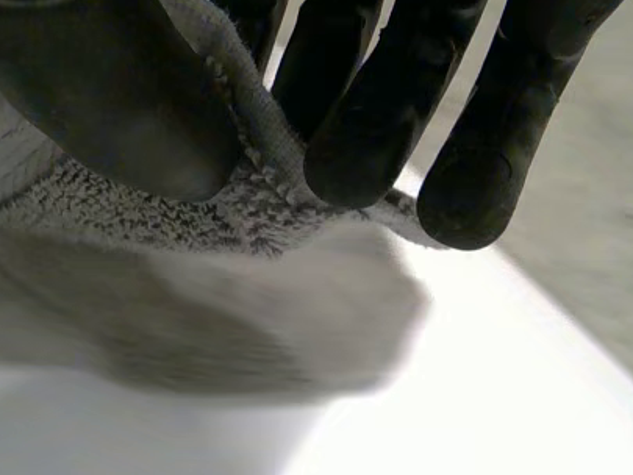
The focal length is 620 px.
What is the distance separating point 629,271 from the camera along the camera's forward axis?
608mm

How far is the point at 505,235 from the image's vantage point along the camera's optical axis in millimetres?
643

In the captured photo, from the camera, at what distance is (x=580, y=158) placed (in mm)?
605

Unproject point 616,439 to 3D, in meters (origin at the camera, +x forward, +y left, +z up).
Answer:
(0.459, -0.217, -0.147)

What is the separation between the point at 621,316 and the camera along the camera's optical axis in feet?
2.027

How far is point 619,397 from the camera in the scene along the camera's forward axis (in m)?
0.544

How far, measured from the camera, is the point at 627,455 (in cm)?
44.9

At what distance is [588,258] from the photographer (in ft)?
2.033

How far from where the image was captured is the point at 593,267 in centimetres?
62.0

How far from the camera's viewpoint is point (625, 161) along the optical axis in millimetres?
591

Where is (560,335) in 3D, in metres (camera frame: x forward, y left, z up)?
(0.565, -0.217, -0.088)
